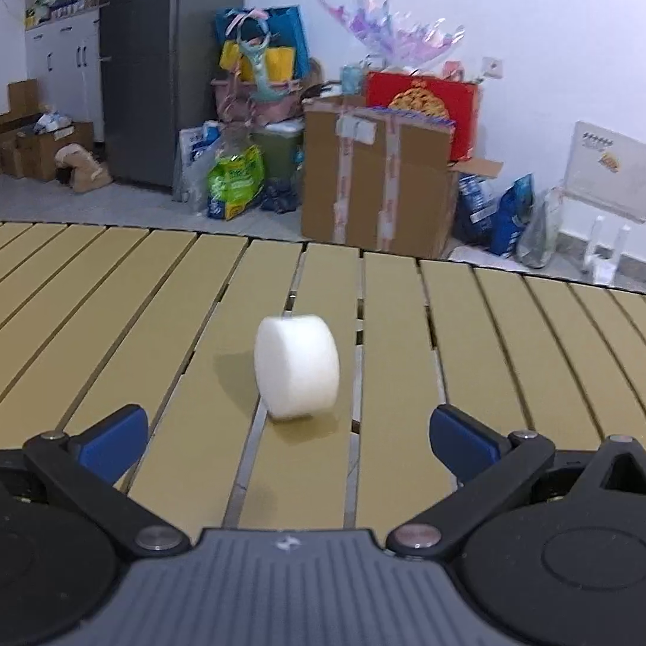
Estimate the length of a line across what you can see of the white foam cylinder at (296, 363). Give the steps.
Actual span ~ 5.2 cm
Edge pixels: (254, 372), (338, 356)
Span in the image = sqrt((338 - 254)**2 + (372 - 356)**2) = 86 px
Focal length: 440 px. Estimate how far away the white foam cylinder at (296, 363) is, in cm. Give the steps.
Depth = focal length * actual span / span in the image = 440 * 5.2 / 86 = 26.6 cm
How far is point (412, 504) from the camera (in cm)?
21.4
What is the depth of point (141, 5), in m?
1.607
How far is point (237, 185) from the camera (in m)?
1.778
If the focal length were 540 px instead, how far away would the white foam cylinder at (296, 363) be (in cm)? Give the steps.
Depth = focal length * actual span / span in the image = 540 * 5.2 / 86 = 32.7 cm
